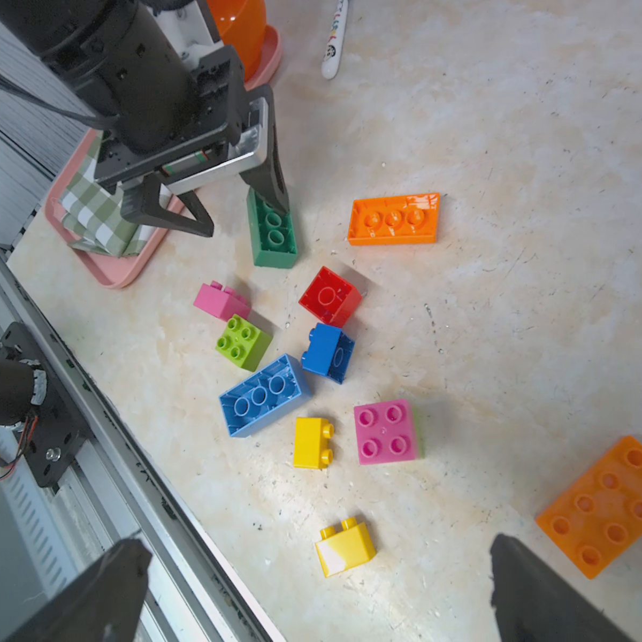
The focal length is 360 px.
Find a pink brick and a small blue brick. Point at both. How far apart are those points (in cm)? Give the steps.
Pink brick: pixel (385, 426), depth ≈ 20.3 cm
Small blue brick: pixel (274, 391), depth ≈ 25.7 cm
Difference across the image ≈ 7.0 cm
Depth difference = 25.7 - 20.3 = 5.4 cm
Distance = sqrt(difference across the image^2 + depth difference^2) = sqrt(7.0^2 + 5.4^2) = 8.8 cm
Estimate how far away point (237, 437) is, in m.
0.284
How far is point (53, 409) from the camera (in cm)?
35.8
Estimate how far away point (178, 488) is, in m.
0.296
